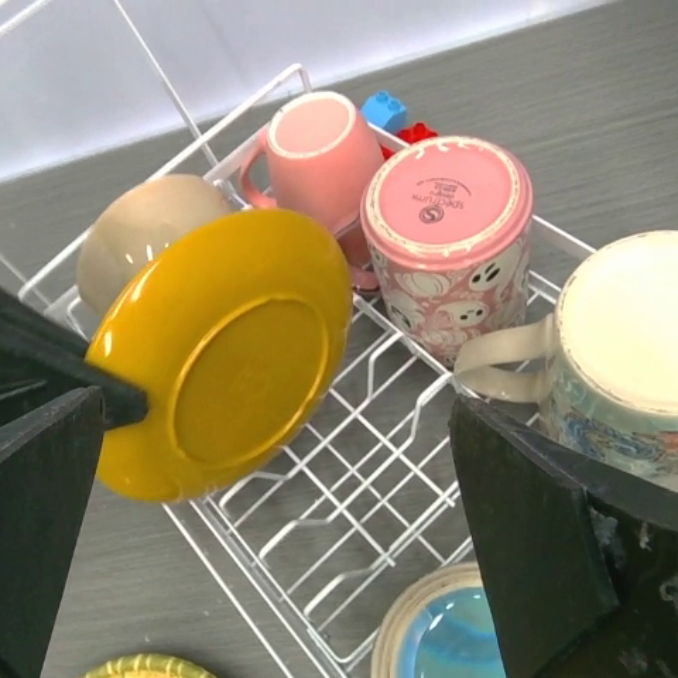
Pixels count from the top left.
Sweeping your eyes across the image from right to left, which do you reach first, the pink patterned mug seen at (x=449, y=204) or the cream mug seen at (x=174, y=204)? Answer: the pink patterned mug
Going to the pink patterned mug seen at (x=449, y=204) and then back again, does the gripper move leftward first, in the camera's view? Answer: no
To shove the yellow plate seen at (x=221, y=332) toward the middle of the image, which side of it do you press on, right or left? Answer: left
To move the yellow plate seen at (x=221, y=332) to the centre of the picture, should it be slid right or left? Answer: right
